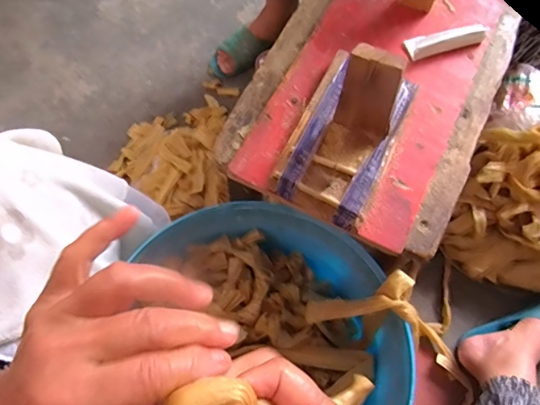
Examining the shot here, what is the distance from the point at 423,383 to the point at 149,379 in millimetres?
660

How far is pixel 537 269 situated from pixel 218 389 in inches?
28.69

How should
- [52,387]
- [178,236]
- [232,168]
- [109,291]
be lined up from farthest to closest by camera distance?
1. [178,236]
2. [232,168]
3. [109,291]
4. [52,387]

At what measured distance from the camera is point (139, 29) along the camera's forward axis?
1.01 metres

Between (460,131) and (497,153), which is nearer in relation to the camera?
(460,131)

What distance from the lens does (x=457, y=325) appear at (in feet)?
2.56

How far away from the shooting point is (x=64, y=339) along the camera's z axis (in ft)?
0.66

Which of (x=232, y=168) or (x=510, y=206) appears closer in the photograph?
(x=232, y=168)

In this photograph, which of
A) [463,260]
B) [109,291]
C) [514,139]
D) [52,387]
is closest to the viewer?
[52,387]

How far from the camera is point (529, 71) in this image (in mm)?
798

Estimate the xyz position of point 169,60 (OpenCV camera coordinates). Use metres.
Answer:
(-0.221, -0.311, 0.988)

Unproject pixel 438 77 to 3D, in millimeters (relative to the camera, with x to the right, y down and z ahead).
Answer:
(172, -127, 458)

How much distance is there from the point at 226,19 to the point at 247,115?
2.298ft

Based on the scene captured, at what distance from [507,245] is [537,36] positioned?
1.095ft

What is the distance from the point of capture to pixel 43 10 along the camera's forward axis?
1.02 m

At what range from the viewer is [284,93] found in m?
0.44

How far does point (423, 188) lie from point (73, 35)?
0.91 m

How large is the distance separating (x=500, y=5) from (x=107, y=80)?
2.489 ft

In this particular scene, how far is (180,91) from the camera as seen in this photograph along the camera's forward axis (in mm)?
962

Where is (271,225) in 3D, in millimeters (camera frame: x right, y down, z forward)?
(1, 27, 520)

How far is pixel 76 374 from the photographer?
0.637 feet

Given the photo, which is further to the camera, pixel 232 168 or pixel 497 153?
pixel 497 153

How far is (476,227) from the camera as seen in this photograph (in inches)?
29.35
